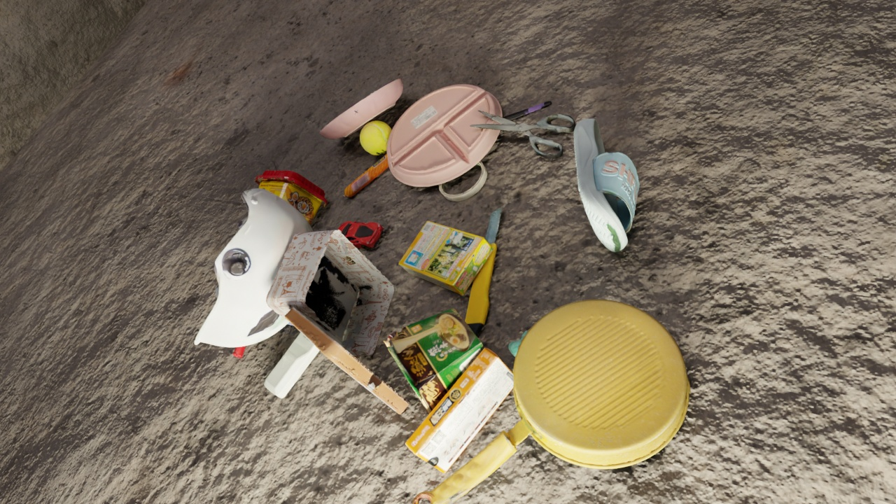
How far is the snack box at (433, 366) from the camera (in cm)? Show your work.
Edges: (389, 334), (436, 402)
True size: about 10.7 cm
Size in pixels = sqrt((436 - 389)^2 + (402 - 334)^2) = 83 px
Focal length: about 640 px
Distance from the camera = focal length * true size / size in pixels = 640 * 10.7 / 83 = 82.5 cm
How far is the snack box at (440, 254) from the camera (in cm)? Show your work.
Edges: (413, 240), (480, 269)
True size: about 11.2 cm
Size in pixels = sqrt((480 - 413)^2 + (269 - 240)^2) = 73 px
Distance from the camera = focal length * true size / size in pixels = 640 * 11.2 / 73 = 98.2 cm
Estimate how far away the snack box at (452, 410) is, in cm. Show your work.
Edges: (502, 360), (420, 459)
True size: about 15.9 cm
Size in pixels = sqrt((502 - 420)^2 + (459 - 360)^2) = 129 px
Distance from the camera = focal length * true size / size in pixels = 640 * 15.9 / 129 = 78.9 cm
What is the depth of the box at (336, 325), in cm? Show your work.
Edges: (272, 284), (408, 406)
True size: about 26.0 cm
Size in pixels = sqrt((408 - 272)^2 + (406 - 284)^2) = 183 px
Distance from the camera = focal length * true size / size in pixels = 640 * 26.0 / 183 = 90.9 cm
